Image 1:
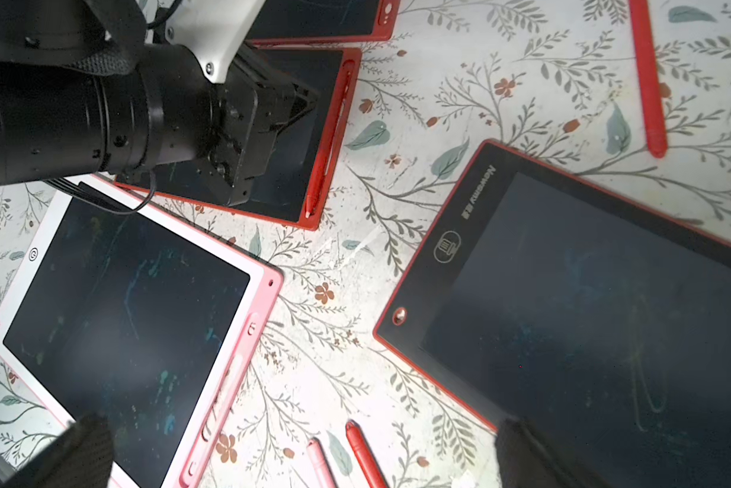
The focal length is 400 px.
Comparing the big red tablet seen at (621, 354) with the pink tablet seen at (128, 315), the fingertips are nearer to the big red tablet.
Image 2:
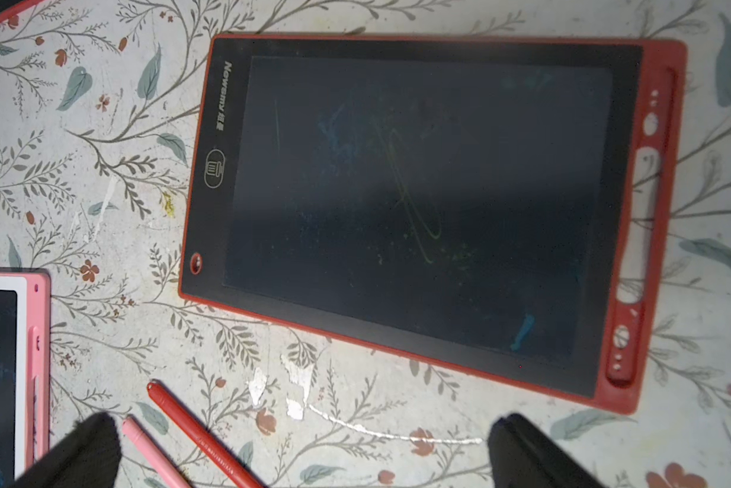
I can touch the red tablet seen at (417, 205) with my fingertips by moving 5 cm to the right, 0 cm up and 11 cm forward.
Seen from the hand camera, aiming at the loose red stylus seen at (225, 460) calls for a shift down.
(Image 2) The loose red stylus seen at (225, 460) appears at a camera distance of 22 cm.
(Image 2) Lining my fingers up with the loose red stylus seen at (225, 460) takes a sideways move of 5 cm to the left.
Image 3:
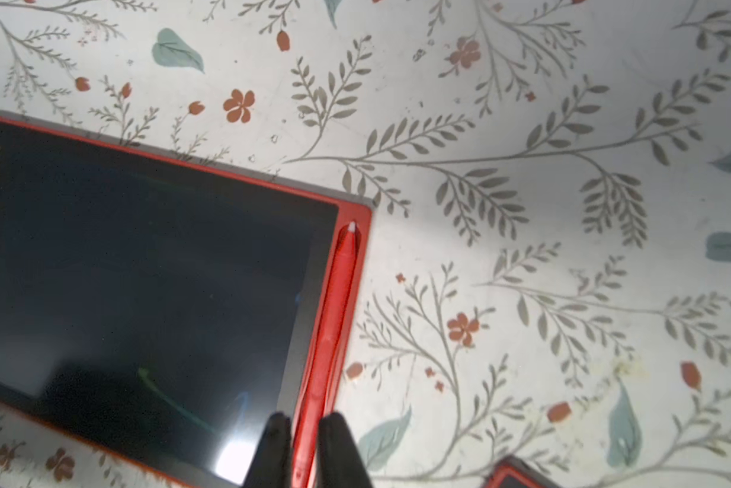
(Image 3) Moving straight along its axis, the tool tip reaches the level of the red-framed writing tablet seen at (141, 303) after 10 cm.
